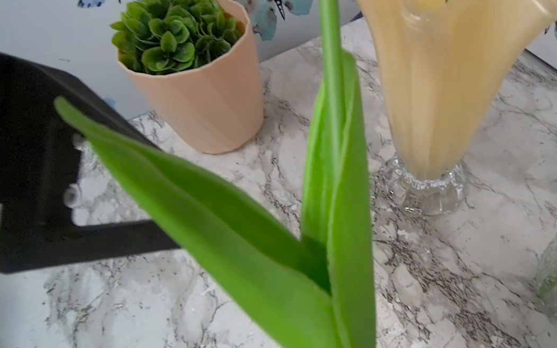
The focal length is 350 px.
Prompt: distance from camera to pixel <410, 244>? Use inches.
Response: I'd estimate 13 in.

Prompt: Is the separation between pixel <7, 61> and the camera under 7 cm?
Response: nope

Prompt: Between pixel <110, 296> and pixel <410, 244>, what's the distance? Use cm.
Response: That's roughly 29 cm.

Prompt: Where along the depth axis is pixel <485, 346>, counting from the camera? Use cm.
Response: It's 26 cm away.

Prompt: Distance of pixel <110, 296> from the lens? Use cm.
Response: It's about 37 cm away.

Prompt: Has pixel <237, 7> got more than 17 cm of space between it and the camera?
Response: yep

